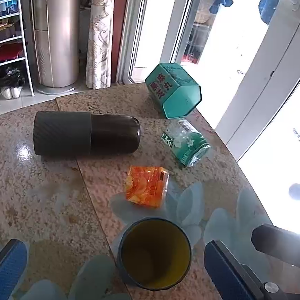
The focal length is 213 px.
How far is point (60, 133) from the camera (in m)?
0.317
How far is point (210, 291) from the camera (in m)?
0.285
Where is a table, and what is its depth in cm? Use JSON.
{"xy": [1, 172], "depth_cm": 34.9}
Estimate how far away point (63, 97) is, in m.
0.457
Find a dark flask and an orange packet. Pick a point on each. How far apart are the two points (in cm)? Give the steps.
Dark flask: pixel (86, 135), depth ≈ 32.6 cm
Orange packet: pixel (147, 188), depth ≈ 30.0 cm
Offset in the image plane ≈ 12.2 cm
Depth offset = 32.6 - 30.0 = 2.6 cm
Distance = sqrt(offset in the image plane^2 + depth offset^2) = sqrt(12.2^2 + 2.6^2) = 12.5 cm
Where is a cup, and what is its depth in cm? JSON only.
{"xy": [155, 254], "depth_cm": 28.6}
